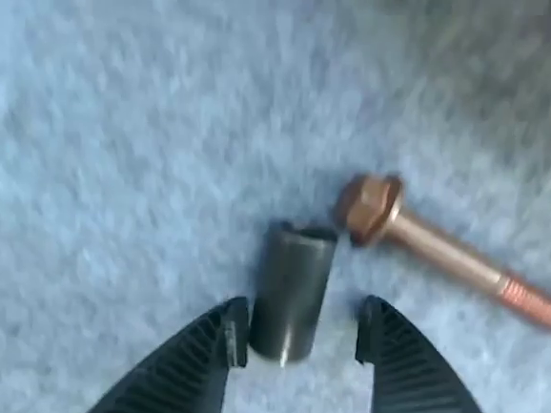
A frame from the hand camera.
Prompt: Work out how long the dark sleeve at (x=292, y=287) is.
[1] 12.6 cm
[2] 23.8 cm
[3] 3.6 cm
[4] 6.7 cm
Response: [3]

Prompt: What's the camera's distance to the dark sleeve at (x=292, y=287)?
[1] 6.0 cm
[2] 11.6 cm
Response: [2]

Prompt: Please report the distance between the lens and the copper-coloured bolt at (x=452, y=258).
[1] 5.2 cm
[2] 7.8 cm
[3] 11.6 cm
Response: [3]

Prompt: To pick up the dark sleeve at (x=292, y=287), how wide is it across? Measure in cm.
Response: 1.9 cm

